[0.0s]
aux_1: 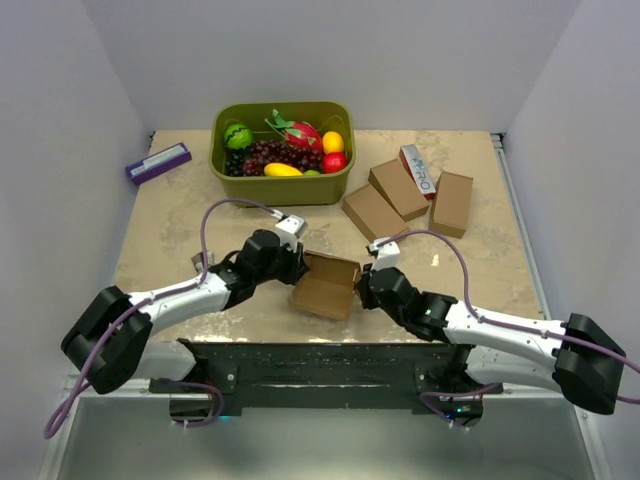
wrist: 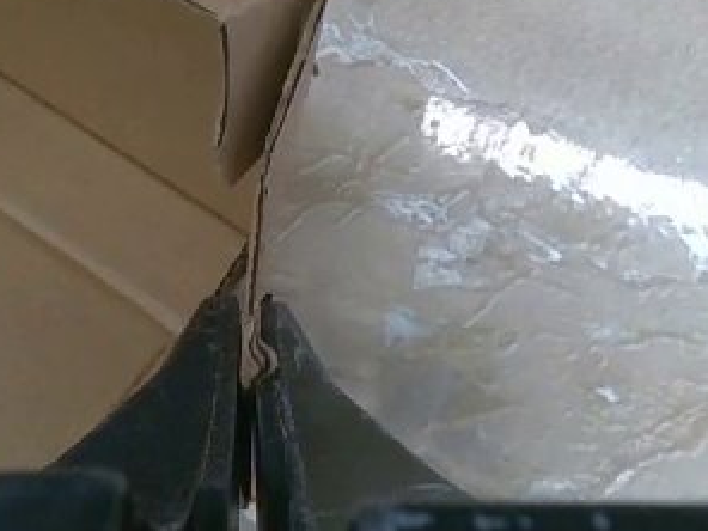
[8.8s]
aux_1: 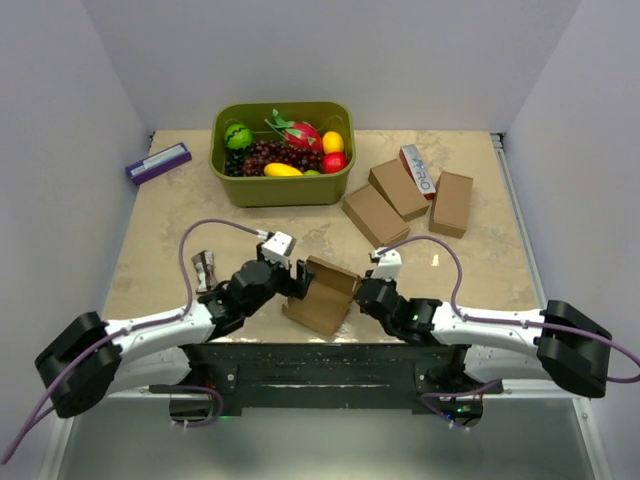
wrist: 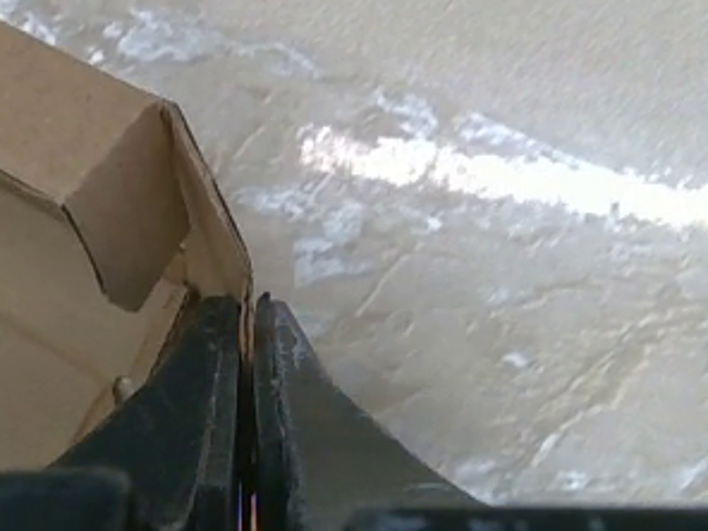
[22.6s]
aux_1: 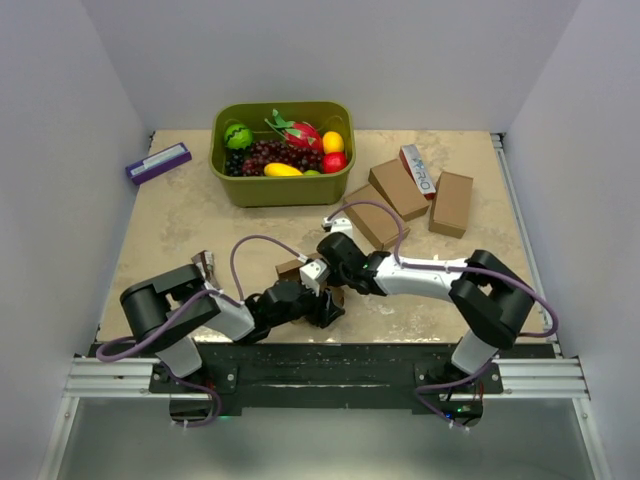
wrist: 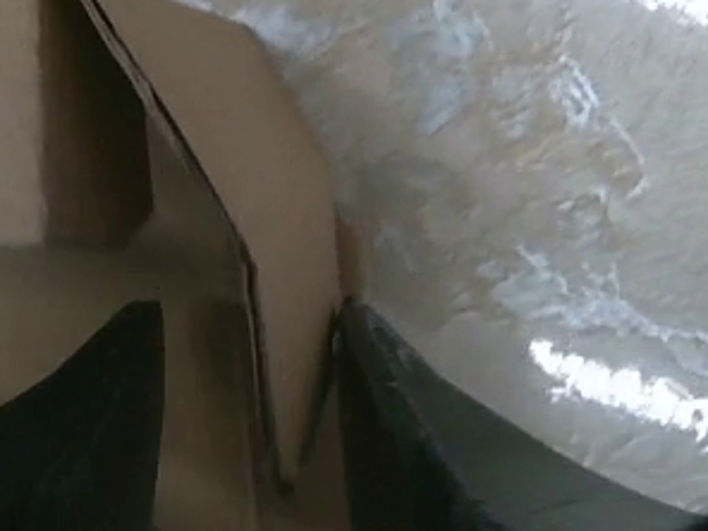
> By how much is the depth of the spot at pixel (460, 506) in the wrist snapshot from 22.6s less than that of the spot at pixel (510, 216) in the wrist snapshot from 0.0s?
14.3 centimetres
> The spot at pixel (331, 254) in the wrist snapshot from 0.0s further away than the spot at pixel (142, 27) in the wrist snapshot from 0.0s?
yes
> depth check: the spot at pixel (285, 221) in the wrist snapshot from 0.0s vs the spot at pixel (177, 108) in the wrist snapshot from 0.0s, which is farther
the spot at pixel (285, 221) in the wrist snapshot from 0.0s
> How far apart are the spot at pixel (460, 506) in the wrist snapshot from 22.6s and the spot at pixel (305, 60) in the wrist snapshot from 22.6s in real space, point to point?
10.0 centimetres
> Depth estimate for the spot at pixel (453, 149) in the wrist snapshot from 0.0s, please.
21.9 centimetres
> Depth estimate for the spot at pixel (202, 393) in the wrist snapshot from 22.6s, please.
16.2 centimetres
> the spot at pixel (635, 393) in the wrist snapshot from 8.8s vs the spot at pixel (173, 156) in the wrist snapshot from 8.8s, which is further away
the spot at pixel (635, 393) in the wrist snapshot from 8.8s
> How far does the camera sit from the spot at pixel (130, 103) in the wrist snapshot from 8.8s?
11.8 centimetres
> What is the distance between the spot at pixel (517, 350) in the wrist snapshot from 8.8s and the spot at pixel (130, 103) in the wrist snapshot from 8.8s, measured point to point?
10.9 centimetres
